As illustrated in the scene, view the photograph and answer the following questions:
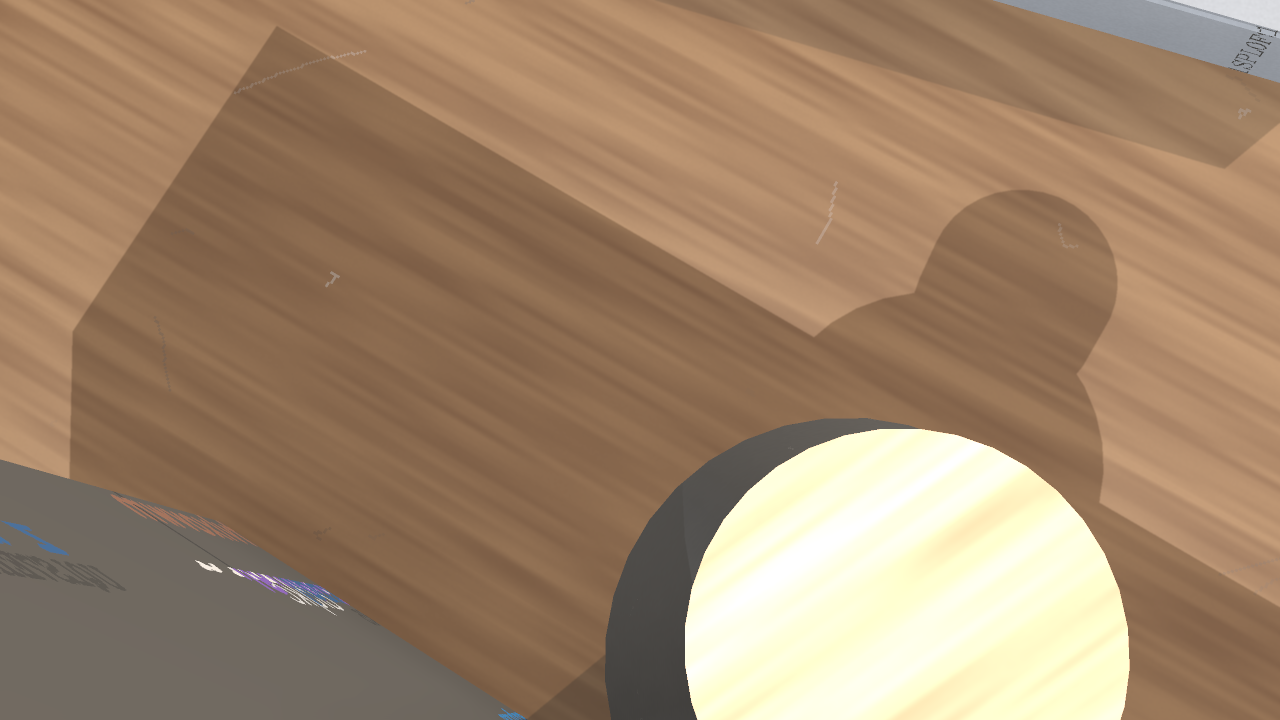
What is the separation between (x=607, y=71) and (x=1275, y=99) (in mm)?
141

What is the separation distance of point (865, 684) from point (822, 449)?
1.6 cm

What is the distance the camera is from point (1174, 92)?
0.358 meters

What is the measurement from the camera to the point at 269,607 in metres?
0.276

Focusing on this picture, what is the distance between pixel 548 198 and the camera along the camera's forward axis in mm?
365

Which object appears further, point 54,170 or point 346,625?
point 54,170

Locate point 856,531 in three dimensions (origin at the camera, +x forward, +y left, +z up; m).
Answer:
(0.117, -0.015, -0.012)

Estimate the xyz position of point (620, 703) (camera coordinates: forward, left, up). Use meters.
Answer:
(0.203, 0.002, -0.041)

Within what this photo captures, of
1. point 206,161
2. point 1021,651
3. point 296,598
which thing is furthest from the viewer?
point 206,161

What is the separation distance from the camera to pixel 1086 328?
35.0cm

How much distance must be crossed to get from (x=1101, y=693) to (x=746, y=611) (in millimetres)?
24

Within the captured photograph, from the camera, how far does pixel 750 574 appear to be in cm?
11.7

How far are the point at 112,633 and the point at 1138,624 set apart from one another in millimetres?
221

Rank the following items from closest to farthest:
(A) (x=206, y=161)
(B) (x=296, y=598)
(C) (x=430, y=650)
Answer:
(B) (x=296, y=598), (C) (x=430, y=650), (A) (x=206, y=161)

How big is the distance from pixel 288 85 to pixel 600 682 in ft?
0.482

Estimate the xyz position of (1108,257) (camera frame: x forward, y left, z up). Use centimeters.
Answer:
(35.3, -9.7, 2.1)

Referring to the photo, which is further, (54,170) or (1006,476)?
(54,170)

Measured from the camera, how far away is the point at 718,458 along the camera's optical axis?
0.211m

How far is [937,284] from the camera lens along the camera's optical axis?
1.163ft

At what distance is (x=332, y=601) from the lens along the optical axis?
0.339 metres

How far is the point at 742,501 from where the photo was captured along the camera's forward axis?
118 millimetres
